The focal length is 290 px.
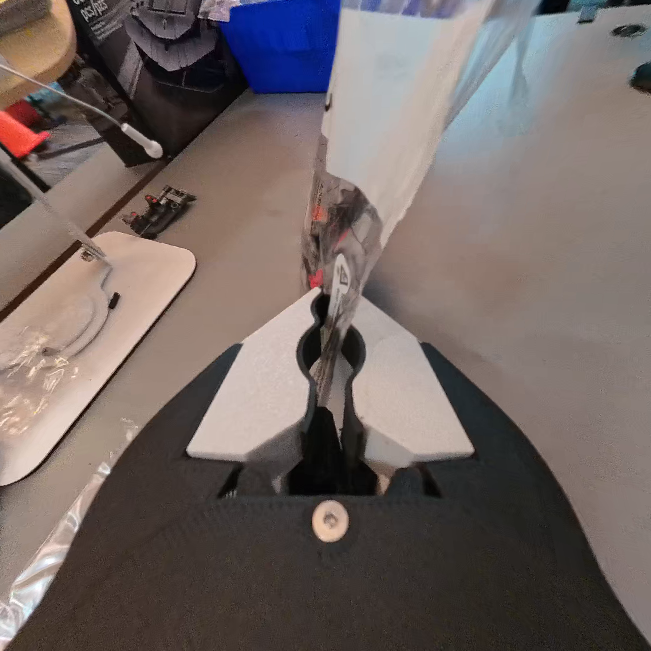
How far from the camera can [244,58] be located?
42.1cm

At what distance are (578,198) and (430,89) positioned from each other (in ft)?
0.859

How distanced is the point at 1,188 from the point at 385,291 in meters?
1.270

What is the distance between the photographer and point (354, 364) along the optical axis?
0.103 m

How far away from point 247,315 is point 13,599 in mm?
212

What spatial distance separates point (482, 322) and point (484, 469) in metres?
0.163

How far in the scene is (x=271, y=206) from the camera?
0.314 meters

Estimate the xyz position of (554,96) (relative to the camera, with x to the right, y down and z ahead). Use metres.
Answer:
(0.250, -0.250, 0.308)

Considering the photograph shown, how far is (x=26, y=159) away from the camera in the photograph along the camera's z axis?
2.452m

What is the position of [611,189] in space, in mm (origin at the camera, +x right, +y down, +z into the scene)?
(236, -112, 233)

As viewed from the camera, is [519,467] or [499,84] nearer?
[519,467]

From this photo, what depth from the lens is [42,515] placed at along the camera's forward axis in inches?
7.86

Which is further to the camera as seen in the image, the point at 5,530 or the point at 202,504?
the point at 5,530

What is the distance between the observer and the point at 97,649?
0.129ft

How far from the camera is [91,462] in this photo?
21.1 cm

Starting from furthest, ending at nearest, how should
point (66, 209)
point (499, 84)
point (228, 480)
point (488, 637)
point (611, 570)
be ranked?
point (66, 209) > point (499, 84) > point (611, 570) > point (228, 480) > point (488, 637)

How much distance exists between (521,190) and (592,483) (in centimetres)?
22.9

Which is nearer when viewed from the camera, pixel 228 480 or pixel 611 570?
pixel 228 480

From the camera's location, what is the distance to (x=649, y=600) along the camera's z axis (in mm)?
125

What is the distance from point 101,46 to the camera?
1.035ft

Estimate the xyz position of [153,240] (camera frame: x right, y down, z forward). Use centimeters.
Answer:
(-19.0, -9.4, 32.7)

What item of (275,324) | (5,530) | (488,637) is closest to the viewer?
(488,637)

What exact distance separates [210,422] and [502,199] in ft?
0.952
